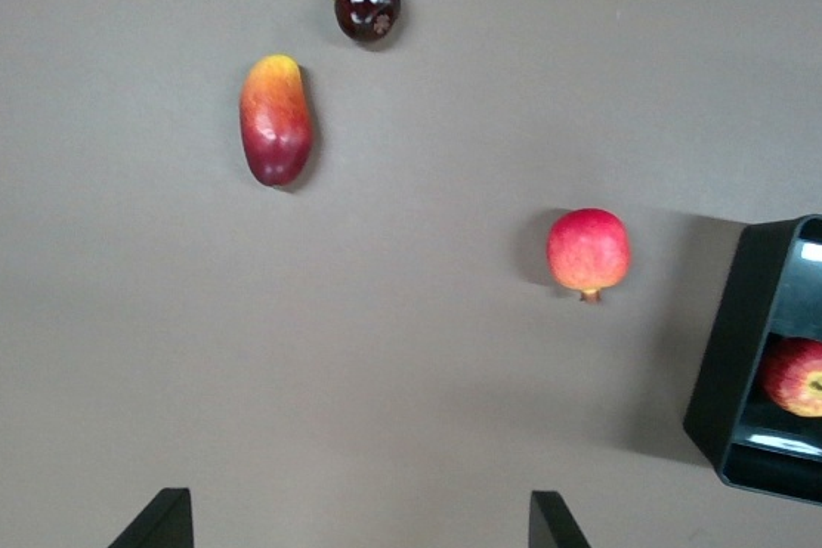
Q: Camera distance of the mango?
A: 526 mm
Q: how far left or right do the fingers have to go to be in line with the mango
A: Left by 102 mm
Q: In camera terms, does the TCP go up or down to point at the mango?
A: Up
